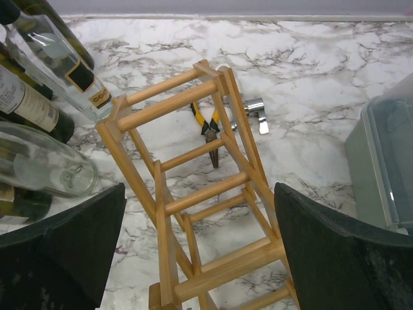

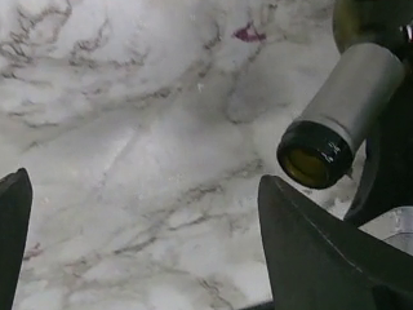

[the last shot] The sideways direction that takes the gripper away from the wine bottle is left.
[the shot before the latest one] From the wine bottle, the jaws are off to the right as seen in the photo.
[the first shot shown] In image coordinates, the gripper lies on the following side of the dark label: right.
